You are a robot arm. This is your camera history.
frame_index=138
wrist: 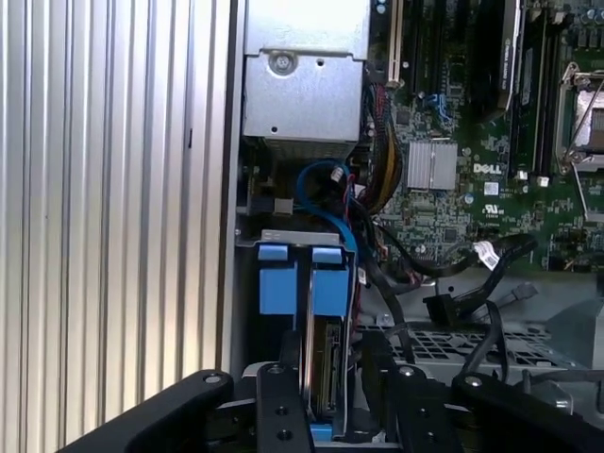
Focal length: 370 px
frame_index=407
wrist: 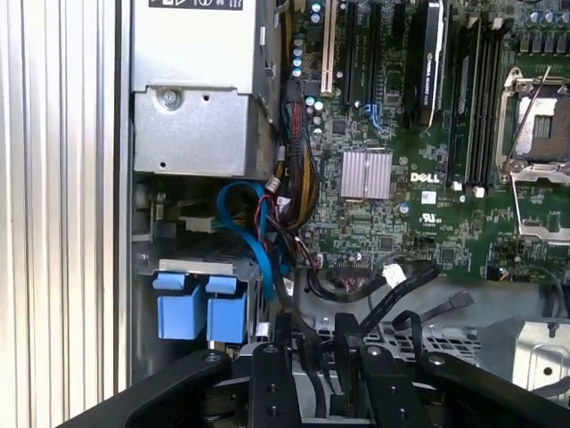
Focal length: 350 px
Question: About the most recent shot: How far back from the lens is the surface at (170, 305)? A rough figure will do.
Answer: 21 cm.

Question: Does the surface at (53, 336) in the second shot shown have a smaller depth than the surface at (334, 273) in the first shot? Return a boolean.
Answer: False

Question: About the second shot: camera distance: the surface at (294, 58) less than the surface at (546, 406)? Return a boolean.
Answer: False

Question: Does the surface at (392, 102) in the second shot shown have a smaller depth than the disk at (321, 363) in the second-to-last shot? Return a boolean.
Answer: False

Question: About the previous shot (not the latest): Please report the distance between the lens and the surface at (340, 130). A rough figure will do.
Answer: 20 cm.

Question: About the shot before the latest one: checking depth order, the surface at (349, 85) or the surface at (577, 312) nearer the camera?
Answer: The surface at (349, 85).

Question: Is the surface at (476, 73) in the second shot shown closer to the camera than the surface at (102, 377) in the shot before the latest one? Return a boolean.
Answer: True

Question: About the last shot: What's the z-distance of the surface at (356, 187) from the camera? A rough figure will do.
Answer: 32 cm.

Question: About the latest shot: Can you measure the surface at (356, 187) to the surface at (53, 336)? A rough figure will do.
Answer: 37 cm.

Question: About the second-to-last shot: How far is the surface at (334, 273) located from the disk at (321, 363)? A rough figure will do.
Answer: 6 cm.

